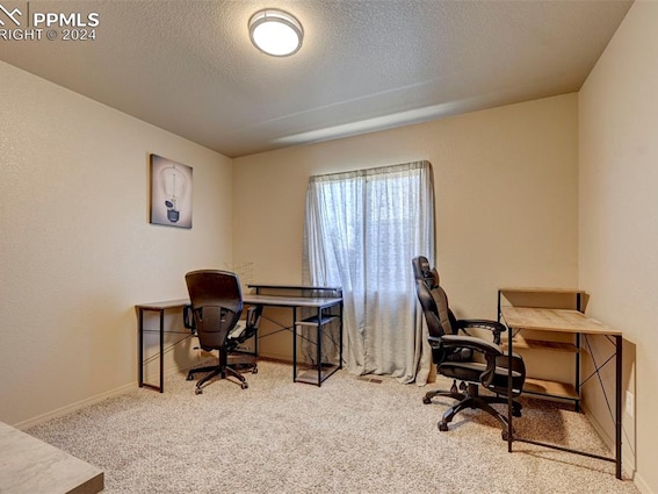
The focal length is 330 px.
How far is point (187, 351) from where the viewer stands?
11.9 ft

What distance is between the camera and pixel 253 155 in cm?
425

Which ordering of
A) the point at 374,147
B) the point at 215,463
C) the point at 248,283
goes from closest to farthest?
the point at 215,463, the point at 374,147, the point at 248,283

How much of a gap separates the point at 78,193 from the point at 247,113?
155 cm

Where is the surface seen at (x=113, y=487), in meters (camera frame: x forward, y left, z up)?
(1.66, 1.09, -1.21)

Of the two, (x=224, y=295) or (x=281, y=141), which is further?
(x=281, y=141)

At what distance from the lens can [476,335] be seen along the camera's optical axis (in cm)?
300

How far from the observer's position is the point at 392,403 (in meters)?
2.70

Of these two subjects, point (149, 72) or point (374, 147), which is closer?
point (149, 72)

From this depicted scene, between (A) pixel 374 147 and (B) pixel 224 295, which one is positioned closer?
(B) pixel 224 295

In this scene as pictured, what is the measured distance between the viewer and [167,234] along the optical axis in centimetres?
345

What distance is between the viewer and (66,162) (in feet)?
8.45

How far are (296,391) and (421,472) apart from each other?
1.39m

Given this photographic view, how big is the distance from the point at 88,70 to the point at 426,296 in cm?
289

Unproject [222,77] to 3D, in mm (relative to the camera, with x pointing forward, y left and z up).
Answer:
(2445, 791, 1253)

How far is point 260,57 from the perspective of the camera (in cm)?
221

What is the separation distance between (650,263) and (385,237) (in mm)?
2013

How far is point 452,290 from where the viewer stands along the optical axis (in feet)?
10.3

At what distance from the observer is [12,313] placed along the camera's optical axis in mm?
2245

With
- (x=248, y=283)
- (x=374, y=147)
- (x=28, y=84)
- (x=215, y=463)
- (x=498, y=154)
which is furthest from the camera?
(x=248, y=283)

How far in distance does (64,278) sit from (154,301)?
0.87m

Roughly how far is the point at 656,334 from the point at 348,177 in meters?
2.67

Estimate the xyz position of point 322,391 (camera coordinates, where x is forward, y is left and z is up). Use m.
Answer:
(2.96, 0.06, -1.28)
